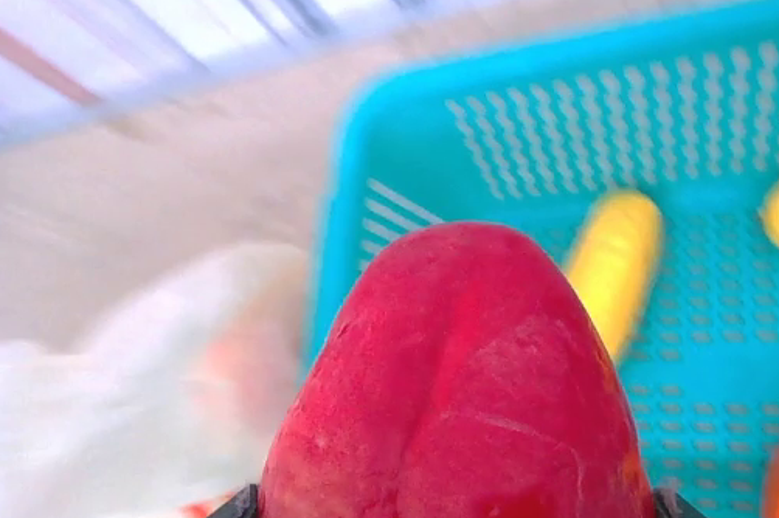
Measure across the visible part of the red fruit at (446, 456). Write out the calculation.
Real size ≈ 5.2 cm
Opposite edges: (269, 456), (638, 456)
Apparent size = 638 - 269 = 369 px
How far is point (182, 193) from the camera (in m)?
0.488
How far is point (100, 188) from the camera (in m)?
0.530
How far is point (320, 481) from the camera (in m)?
0.078
